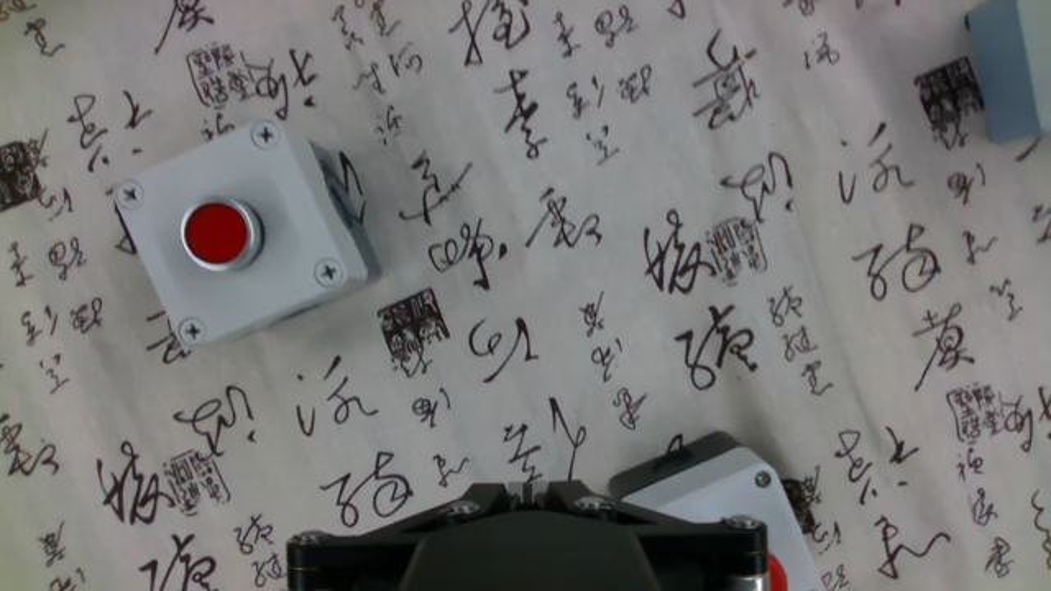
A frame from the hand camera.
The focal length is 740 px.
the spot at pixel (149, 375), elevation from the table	0.0 centimetres
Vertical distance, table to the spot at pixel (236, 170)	8.0 centimetres
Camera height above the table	38.5 centimetres
